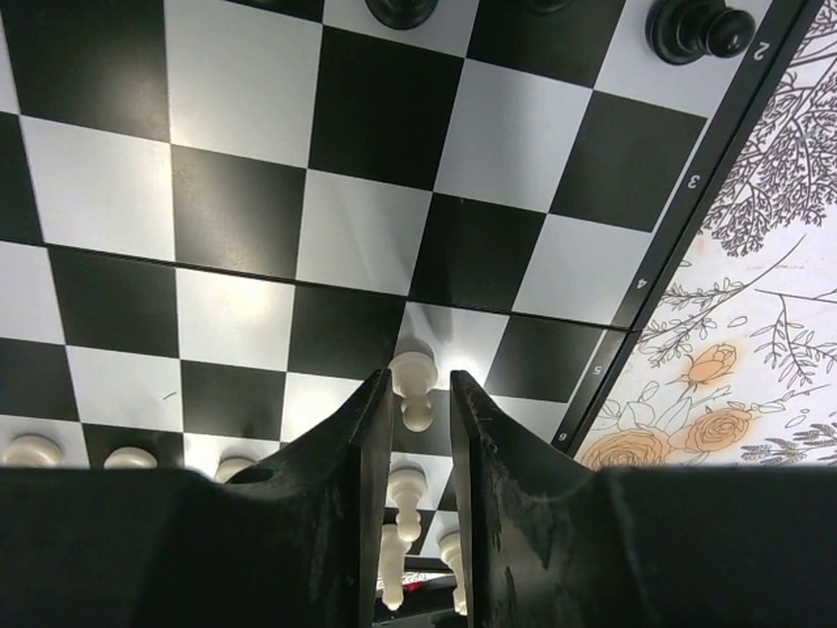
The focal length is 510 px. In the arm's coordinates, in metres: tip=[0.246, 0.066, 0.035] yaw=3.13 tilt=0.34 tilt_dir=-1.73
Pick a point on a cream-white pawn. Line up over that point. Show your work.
Cream-white pawn: at (413, 369)
Spot straight below the gripper: (417, 382)
Error right in the image ≈ 0.000 m
Error up in the image ≈ 0.002 m
Image right, in the arm's axes = (cos(yaw), sin(yaw)) = (cos(3.13), sin(3.13)) = (-1.000, 0.012)
Image up, in the arm's axes = (-sin(yaw), cos(yaw)) = (-0.012, -1.000)
Move = error right × image right + error up × image up = 0.000 × (-1.000, 0.012) + 0.002 × (-0.012, -1.000) = (0.000, -0.002) m
New position = tip + move = (0.246, 0.066) + (0.000, -0.002) = (0.246, 0.064) m
Distance to move = √(0.000² + (-0.002)²) = 0.002 m
Lined up before the move (within 0.02 m)? 0.002 < 0.02, so yes
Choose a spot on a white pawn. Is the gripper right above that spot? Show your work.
White pawn: at (408, 483)
Spot straight below the gripper: (417, 382)
Error right in the image ≈ -0.003 m
Error up in the image ≈ -0.054 m
Image right, in the arm's axes = (cos(yaw), sin(yaw)) = (cos(3.13), sin(3.13)) = (-1.000, 0.012)
Image up, in the arm's axes = (-sin(yaw), cos(yaw)) = (-0.012, -1.000)
Move = error right × image right + error up × image up = -0.003 × (-1.000, 0.012) + (-0.054) × (-0.012, -1.000) = (0.004, 0.054) m
New position = tip + move = (0.246, 0.066) + (0.004, 0.054) = (0.250, 0.120) m
Distance to move = √(0.004² + 0.054²) = 0.054 m
Lined up (within 0.02 m)? 0.054 ≥ 0.02, so no
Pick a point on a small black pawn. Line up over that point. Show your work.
Small black pawn: at (684, 29)
Spot straight below the gripper: (417, 382)
Error right in the image ≈ 0.058 m
Error up in the image ≈ 0.091 m
Image right, in the arm's axes = (cos(yaw), sin(yaw)) = (cos(3.13), sin(3.13)) = (-1.000, 0.012)
Image up, in the arm's axes = (-sin(yaw), cos(yaw)) = (-0.012, -1.000)
Move = error right × image right + error up × image up = 0.058 × (-1.000, 0.012) + 0.091 × (-0.012, -1.000) = (-0.059, -0.090) m
New position = tip + move = (0.246, 0.066) + (-0.059, -0.090) = (0.187, -0.024) m
Distance to move = √((-0.059)² + (-0.090)²) = 0.108 m
Lined up before the move (within 0.02 m)? 0.108 ≥ 0.02, so no
